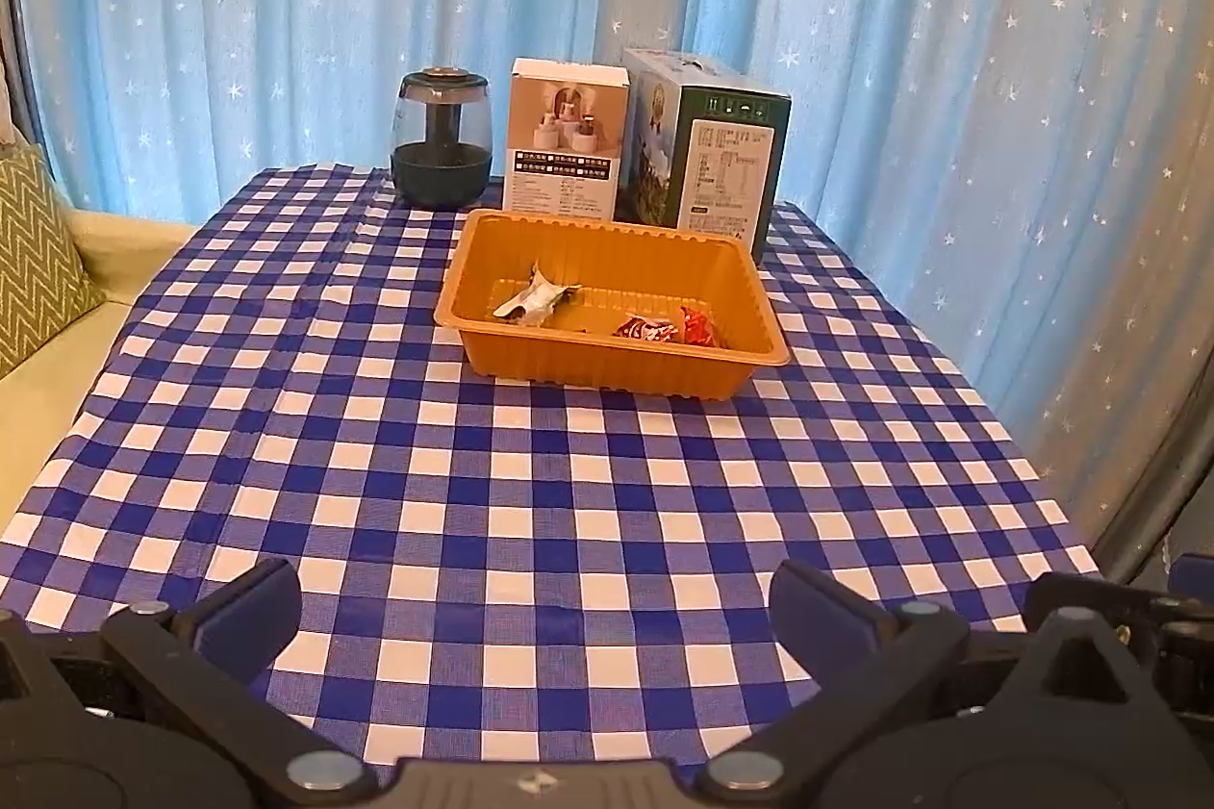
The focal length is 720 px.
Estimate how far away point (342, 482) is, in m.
0.475
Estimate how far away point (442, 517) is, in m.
0.459
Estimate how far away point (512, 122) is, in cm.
78.4
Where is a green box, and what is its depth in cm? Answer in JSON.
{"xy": [707, 135], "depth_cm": 70.8}
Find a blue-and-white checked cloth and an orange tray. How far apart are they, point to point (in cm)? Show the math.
Blue-and-white checked cloth: pixel (531, 569), depth ~ 42.8 cm
Orange tray: pixel (632, 269), depth ~ 70.2 cm
Offset across the image ~ 24.9 cm
Depth offset = 70.2 - 42.8 = 27.4 cm
Total distance = sqrt(offset across the image**2 + depth offset**2) = sqrt(24.9**2 + 27.4**2) = 37.0 cm
